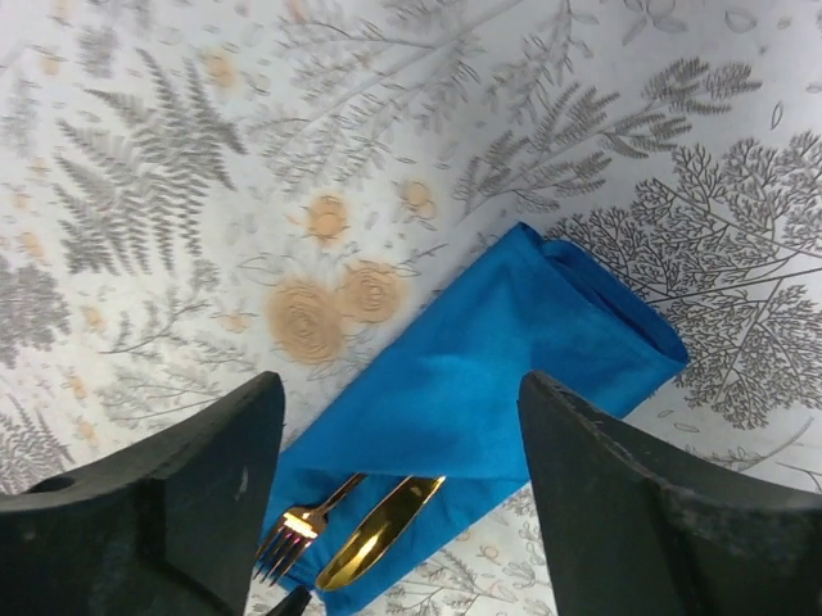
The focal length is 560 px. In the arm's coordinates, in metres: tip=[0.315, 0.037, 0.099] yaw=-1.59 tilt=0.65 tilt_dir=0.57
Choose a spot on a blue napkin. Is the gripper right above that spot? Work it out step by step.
Blue napkin: at (536, 311)
Going straight down, the gripper lands at: (478, 300)
Offset right in the picture ≈ 0.022 m
Offset up in the picture ≈ -0.001 m
Picture right, in the arm's axes = (cos(yaw), sin(yaw)) = (cos(-1.59), sin(-1.59)) = (-0.019, -1.000)
Picture up, in the arm's axes = (-sin(yaw), cos(yaw)) = (1.000, -0.019)
Move = offset right × picture right + offset up × picture up = 0.022 × (-0.019, -1.000) + (-0.001) × (1.000, -0.019) = (-0.001, -0.022) m
Target = tip + move = (0.315, 0.037) + (-0.001, -0.022) = (0.314, 0.015) m
Distance to move = √((-0.001)² + (-0.022)²) = 0.022 m
Lined up (within 0.02 m)? 0.022 ≥ 0.02, so no
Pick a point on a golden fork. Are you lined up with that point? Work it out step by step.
Golden fork: at (301, 522)
Going straight down, the gripper lands at: (478, 300)
Offset right in the picture ≈ -0.095 m
Offset up in the picture ≈ -0.141 m
Picture right, in the arm's axes = (cos(yaw), sin(yaw)) = (cos(-1.59), sin(-1.59)) = (-0.019, -1.000)
Picture up, in the arm's axes = (-sin(yaw), cos(yaw)) = (1.000, -0.019)
Move = offset right × picture right + offset up × picture up = -0.095 × (-0.019, -1.000) + (-0.141) × (1.000, -0.019) = (-0.139, 0.098) m
Target = tip + move = (0.315, 0.037) + (-0.139, 0.098) = (0.176, 0.135) m
Distance to move = √((-0.139)² + 0.098²) = 0.170 m
Lined up (within 0.02 m)? 0.170 ≥ 0.02, so no
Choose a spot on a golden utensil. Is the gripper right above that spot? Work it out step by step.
Golden utensil: at (373, 538)
Going straight down, the gripper lands at: (478, 300)
Offset right in the picture ≈ -0.051 m
Offset up in the picture ≈ -0.136 m
Picture right, in the arm's axes = (cos(yaw), sin(yaw)) = (cos(-1.59), sin(-1.59)) = (-0.019, -1.000)
Picture up, in the arm's axes = (-sin(yaw), cos(yaw)) = (1.000, -0.019)
Move = offset right × picture right + offset up × picture up = -0.051 × (-0.019, -1.000) + (-0.136) × (1.000, -0.019) = (-0.135, 0.054) m
Target = tip + move = (0.315, 0.037) + (-0.135, 0.054) = (0.180, 0.091) m
Distance to move = √((-0.135)² + 0.054²) = 0.145 m
Lined up (within 0.02 m)? 0.145 ≥ 0.02, so no
